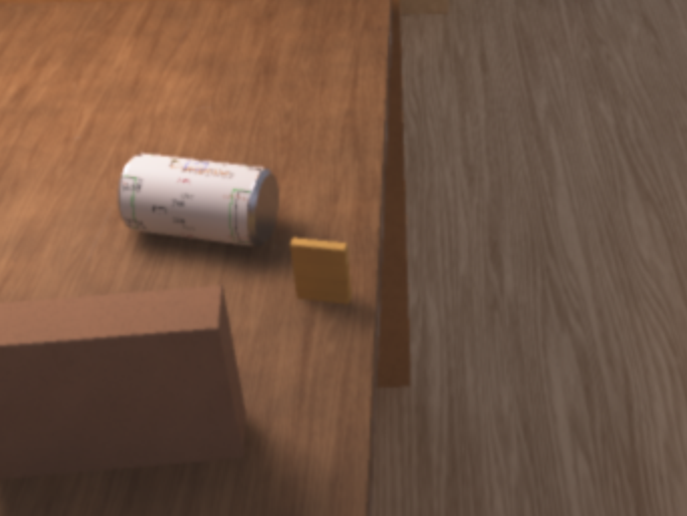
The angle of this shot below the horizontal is 39 deg.
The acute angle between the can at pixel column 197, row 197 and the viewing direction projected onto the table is 71 deg.
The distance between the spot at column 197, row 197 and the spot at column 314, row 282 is 123 millimeters.
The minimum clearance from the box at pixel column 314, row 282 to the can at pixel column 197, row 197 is 55 millimeters.
